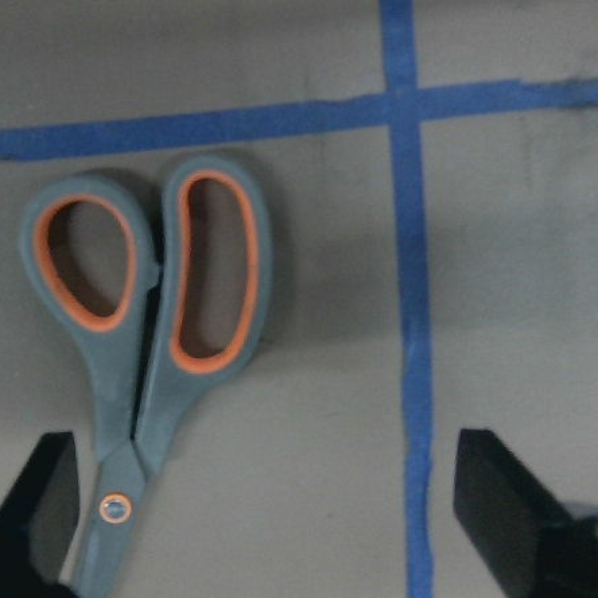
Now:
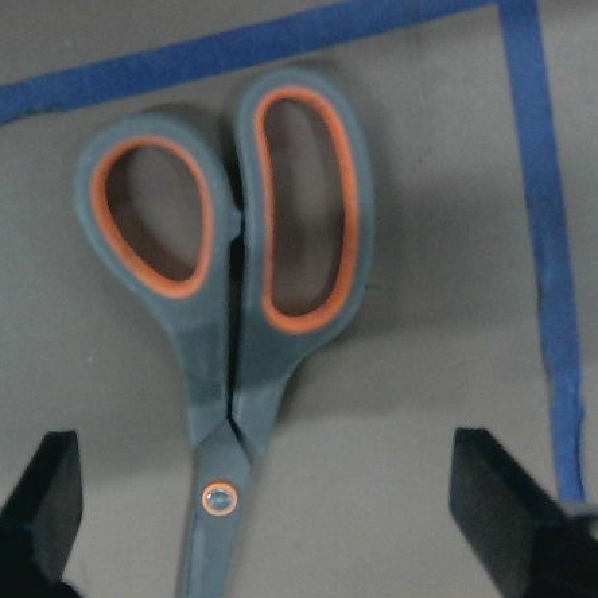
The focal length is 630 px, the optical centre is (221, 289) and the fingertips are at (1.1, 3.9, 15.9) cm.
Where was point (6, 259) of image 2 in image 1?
out of view
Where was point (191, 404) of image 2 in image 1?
[100, 423]
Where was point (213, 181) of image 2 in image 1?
[139, 239]
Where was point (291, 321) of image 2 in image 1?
[192, 362]
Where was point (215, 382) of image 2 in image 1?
[122, 406]
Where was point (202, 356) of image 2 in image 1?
[114, 383]
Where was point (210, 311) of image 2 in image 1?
[125, 346]
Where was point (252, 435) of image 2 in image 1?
[150, 456]
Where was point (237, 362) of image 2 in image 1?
[143, 392]
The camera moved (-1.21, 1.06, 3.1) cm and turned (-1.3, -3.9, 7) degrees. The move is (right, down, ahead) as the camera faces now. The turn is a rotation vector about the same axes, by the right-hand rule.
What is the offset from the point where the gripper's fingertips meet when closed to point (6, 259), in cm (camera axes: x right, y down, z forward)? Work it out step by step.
Match in image 1: out of view, so can't triangulate
Depth ≈ 17.7 cm
Right of the camera = (x − centre x) × depth ÷ focal length = (6 − 221) × 17.7 ÷ 630 = -6.0 cm
Down from the camera = (y − centre y) × depth ÷ focal length = (259 − 289) × 17.7 ÷ 630 = -0.8 cm
Offset = (right, down, depth) − fingertips = (-6.0, -0.8, 17.7) − (1.1, 3.9, 15.9) = (-7.1, -4.7, 1.8) cm
If I closed now, would that point be between the fingertips? no
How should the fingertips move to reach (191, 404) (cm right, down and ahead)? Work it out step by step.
Match in image 1: (100, 423)
Lens distortion: small
With the camera's turn undone = (100, 423) rotated by (1.3, 3.9, -7) degrees = (160, 418)
Disparity in x = 160 − 191 = -31 px
Pixels from centre = 160 − 221 = -61 px
Depth = (focal length × move right − pixels from centre × move ahead) ÷ disparity = (630 × (-1.21) − (-61) × 3.1) ÷ (-31) = (-762.3 − (-189.1)) ÷ (-31) = -573.2 ÷ (-31) = 18.5 cm
Right of the camera = (x − centre x) × depth ÷ focal length = (191 − 221) × 18.5 ÷ 630 = -0.9 cm
Down from the camera = (y − centre y) × depth ÷ focal length = (404 − 289) × 18.5 ÷ 630 = 3.4 cm
Offset = (right, down, depth) − fingertips = (-0.9, 3.4, 18.5) − (1.1, 3.9, 15.9) = (-2.0, -0.5, 2.6) cm
If I closed now, would that point be between the fingertips? no
